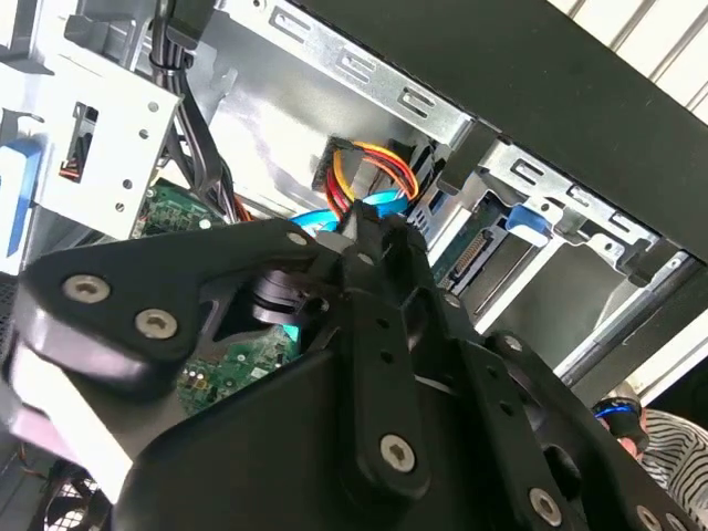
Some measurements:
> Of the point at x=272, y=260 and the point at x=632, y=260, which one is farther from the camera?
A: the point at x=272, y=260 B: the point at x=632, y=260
B
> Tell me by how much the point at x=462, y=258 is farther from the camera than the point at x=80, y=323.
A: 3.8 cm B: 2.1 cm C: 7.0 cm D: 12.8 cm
D
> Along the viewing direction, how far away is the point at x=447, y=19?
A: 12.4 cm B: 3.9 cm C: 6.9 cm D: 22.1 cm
A
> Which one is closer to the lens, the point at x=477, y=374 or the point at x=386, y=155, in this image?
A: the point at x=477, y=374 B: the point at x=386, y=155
A
